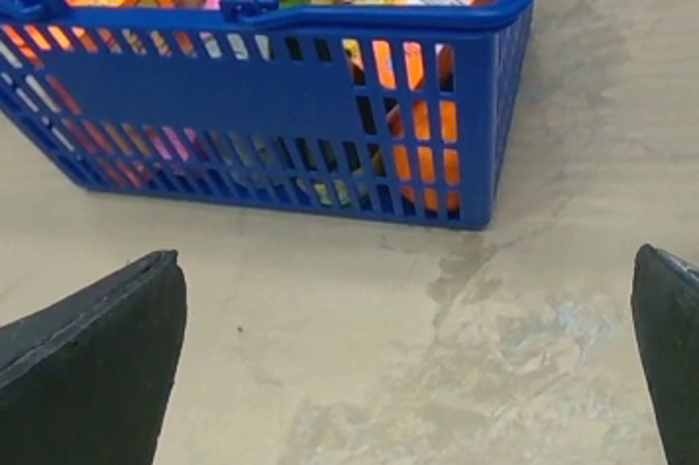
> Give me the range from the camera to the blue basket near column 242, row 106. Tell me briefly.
Roughly 18.1in.
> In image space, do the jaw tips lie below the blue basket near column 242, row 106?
Yes.
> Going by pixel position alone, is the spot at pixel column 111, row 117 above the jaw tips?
Yes.
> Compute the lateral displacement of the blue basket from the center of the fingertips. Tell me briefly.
Roughly 3.9in left for the blue basket.
